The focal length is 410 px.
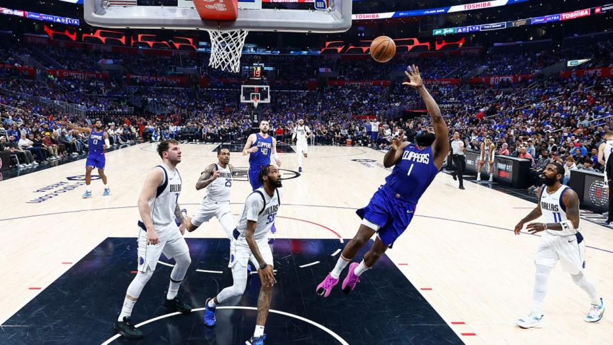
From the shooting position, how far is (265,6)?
8547 mm

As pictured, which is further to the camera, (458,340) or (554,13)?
(554,13)

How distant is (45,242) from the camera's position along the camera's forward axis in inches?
271

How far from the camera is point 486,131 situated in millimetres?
22344

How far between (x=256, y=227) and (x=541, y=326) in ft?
10.6

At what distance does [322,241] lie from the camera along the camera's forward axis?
23.9 ft

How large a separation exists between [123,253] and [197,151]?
17279 mm

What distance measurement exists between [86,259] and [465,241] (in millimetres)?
6304

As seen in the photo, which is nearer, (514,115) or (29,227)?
(29,227)

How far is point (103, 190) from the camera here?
444 inches

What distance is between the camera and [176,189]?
426cm

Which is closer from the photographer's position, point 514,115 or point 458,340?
point 458,340

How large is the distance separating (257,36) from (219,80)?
309 inches

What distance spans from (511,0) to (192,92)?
31775 millimetres

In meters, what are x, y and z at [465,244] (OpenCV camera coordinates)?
(2.83, 1.28, 7.33)

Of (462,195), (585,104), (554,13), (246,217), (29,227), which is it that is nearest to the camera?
(246,217)

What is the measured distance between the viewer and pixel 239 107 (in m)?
42.9

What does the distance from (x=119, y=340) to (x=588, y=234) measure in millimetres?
8490

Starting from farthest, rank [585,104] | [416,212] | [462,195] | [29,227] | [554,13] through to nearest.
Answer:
1. [554,13]
2. [585,104]
3. [462,195]
4. [416,212]
5. [29,227]

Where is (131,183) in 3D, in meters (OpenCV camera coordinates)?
(-5.35, 0.34, 12.52)

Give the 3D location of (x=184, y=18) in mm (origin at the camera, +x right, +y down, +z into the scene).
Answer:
(-2402, -3033, 8109)

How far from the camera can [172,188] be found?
418cm

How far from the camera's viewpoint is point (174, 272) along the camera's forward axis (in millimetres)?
4500
